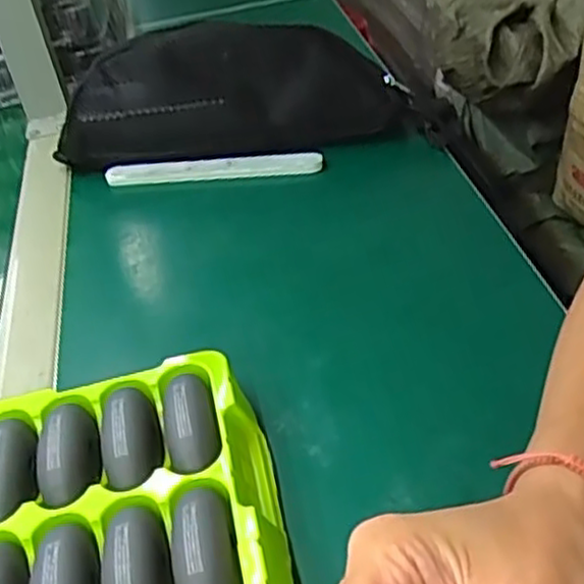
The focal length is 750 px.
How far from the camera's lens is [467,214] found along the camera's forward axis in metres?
0.535

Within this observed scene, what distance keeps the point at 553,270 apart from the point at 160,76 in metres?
0.938

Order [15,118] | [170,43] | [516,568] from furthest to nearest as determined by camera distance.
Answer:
[15,118], [170,43], [516,568]

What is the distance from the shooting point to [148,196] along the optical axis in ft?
2.056

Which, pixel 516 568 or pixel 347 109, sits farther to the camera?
pixel 347 109

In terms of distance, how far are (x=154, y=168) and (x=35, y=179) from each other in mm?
107

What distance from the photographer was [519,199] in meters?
1.558

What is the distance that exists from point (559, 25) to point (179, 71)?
3.299ft

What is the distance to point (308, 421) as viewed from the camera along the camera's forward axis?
394 mm

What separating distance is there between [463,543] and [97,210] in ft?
1.600

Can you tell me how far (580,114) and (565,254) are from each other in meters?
0.243

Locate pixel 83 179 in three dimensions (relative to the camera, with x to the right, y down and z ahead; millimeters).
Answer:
(-175, -94, 641)

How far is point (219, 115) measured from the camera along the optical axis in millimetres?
619

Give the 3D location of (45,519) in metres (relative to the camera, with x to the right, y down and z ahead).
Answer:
(-0.112, 0.103, 0.336)

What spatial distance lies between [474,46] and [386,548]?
1437mm

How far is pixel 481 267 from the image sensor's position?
0.487 m

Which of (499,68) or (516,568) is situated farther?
(499,68)

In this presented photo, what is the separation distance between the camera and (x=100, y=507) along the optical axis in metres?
0.336

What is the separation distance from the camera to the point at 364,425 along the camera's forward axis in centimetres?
39.2

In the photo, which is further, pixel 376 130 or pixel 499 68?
pixel 499 68

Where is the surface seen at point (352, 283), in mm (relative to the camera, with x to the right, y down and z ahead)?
(39, -5, 493)

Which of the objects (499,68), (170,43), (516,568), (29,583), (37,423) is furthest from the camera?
(499,68)

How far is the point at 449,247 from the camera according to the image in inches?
20.11
